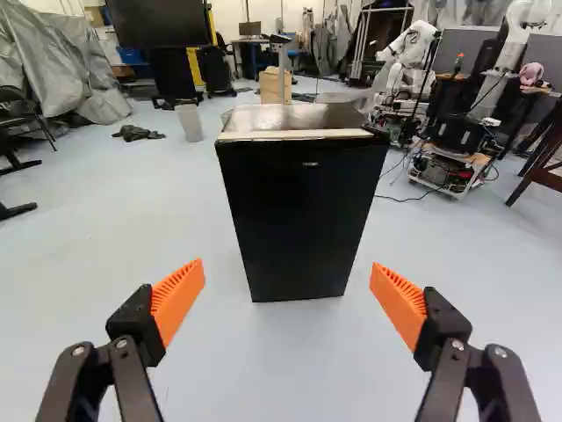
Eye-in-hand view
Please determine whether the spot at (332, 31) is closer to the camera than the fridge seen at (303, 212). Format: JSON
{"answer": false}
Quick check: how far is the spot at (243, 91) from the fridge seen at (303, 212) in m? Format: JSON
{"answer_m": 5.75}
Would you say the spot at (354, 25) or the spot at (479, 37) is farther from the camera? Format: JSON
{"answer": "spot at (354, 25)"}
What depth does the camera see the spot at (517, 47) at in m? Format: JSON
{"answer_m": 1.29}
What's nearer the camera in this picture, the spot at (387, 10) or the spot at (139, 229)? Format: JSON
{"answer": "spot at (139, 229)"}
